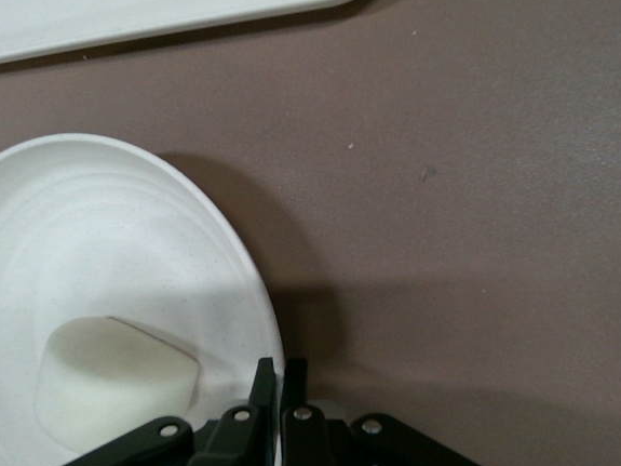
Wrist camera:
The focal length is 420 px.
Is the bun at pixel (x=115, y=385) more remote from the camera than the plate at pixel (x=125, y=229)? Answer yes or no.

No.

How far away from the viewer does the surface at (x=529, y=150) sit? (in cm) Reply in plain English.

The surface at (x=529, y=150) lies at roughly 14.0 cm from the camera.

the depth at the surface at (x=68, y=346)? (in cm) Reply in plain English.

The estimated depth of the surface at (x=68, y=346) from the camera is 16.4 cm.

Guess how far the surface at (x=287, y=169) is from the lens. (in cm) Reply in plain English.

The camera sees the surface at (x=287, y=169) at a depth of 17.1 cm.

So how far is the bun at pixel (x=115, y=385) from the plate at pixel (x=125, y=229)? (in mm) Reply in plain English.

The plate at pixel (x=125, y=229) lies at a distance from the bun at pixel (x=115, y=385) of about 65 mm.

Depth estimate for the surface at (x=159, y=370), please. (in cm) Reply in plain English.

Seen from the camera, the surface at (x=159, y=370) lies at a depth of 16.5 cm.

